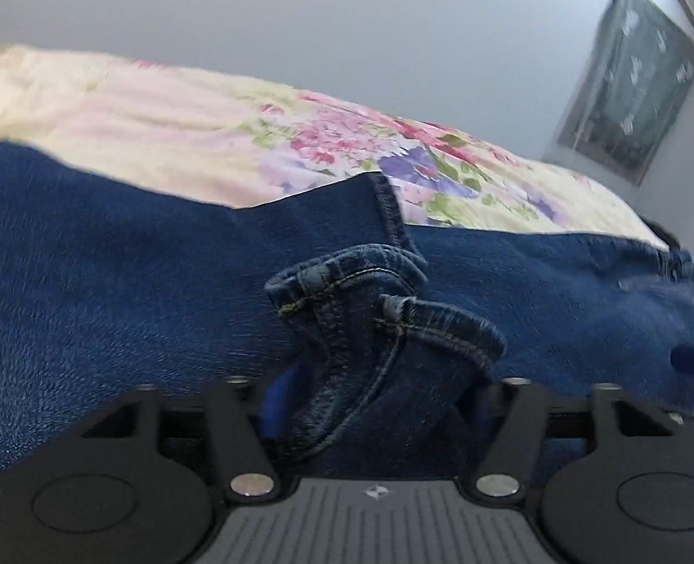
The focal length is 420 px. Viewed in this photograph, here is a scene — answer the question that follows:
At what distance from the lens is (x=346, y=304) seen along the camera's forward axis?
0.440 ft

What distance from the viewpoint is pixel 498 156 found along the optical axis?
0.626 meters

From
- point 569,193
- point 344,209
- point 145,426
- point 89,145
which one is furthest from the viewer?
point 569,193

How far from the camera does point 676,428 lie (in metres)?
0.064

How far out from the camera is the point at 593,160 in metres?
1.954

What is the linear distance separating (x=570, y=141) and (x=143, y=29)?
2.111 m

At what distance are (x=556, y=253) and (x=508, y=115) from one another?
1742 millimetres

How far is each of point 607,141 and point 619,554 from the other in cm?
245.6

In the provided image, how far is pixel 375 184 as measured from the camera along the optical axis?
0.237m

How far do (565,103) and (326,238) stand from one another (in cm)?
208.0

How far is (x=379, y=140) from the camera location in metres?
0.468

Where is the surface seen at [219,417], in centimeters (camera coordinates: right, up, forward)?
(-2.8, -3.0, 8.4)

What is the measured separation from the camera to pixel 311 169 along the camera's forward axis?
1.171 ft

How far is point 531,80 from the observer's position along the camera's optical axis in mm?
1662

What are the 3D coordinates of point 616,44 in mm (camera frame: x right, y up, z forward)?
(1369, 1209, 1545)

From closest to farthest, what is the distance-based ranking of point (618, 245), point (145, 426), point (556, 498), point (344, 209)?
point (556, 498) < point (145, 426) < point (344, 209) < point (618, 245)

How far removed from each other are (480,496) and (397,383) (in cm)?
6.4

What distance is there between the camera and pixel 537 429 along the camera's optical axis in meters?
0.076

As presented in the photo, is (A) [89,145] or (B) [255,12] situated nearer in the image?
(A) [89,145]

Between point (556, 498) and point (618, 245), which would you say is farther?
point (618, 245)

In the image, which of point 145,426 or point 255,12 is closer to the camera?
point 145,426

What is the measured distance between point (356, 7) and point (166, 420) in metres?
1.730

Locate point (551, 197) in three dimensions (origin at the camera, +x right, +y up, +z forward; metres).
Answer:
(0.299, 0.123, 0.550)
